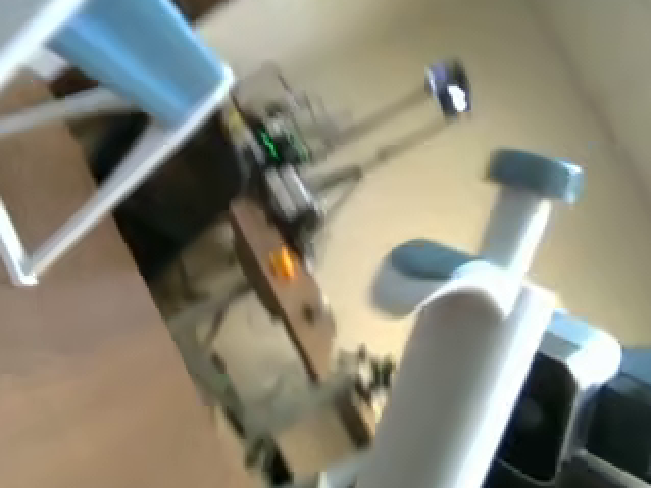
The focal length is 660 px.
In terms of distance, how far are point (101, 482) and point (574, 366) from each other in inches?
20.60

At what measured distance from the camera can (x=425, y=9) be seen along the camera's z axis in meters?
3.63

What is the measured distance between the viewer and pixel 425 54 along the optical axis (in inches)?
143.75

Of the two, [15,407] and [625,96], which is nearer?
[15,407]

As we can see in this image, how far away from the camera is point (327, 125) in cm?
344.6

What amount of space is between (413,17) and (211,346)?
2.09 meters

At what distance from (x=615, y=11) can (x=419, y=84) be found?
3.049 ft

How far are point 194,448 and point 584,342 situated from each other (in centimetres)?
74.8

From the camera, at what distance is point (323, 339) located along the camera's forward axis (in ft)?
6.39

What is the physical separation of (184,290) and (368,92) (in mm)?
1687

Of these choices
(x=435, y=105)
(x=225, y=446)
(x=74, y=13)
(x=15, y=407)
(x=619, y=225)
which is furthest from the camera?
(x=619, y=225)

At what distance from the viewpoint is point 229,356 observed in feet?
8.66

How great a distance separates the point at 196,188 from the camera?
1151 mm

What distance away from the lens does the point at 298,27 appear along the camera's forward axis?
2.99 meters

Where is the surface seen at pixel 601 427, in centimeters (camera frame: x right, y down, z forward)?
(7.5, 5.1, 19.8)

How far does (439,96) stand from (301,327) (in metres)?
1.86

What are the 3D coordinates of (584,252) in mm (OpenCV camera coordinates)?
(1353, 46, 3792)

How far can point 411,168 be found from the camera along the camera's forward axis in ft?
11.87

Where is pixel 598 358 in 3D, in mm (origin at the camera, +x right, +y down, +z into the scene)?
(72, 31, 191)

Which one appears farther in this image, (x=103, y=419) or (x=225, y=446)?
(x=225, y=446)

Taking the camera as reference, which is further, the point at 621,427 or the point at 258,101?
the point at 258,101

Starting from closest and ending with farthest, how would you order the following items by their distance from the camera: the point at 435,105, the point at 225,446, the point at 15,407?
the point at 15,407 < the point at 225,446 < the point at 435,105

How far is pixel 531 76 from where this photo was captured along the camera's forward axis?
12.218 ft
